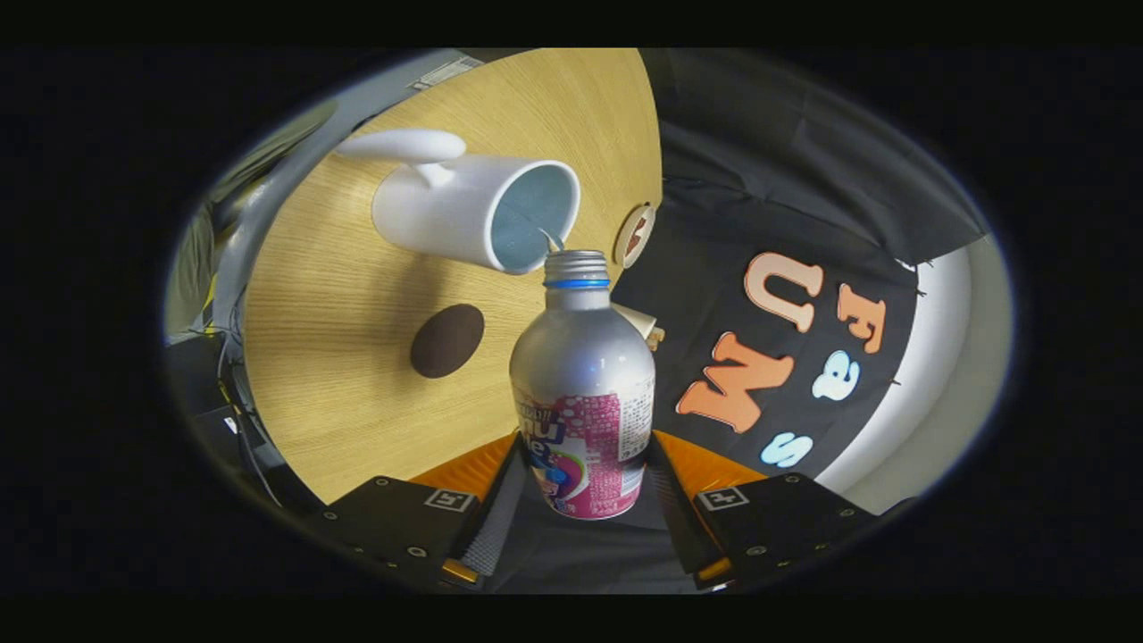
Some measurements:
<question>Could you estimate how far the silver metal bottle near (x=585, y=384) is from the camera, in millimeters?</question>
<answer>That's 107mm.</answer>
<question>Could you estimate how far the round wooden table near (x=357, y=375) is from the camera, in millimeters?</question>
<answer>That's 166mm.</answer>
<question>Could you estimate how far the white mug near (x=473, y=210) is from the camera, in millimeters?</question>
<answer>That's 118mm.</answer>
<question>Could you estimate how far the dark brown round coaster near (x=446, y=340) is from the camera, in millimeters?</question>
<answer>That's 260mm.</answer>
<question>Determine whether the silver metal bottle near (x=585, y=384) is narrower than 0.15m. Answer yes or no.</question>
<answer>yes</answer>
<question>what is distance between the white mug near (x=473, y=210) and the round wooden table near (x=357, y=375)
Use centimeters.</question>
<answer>It's about 16.6cm.</answer>
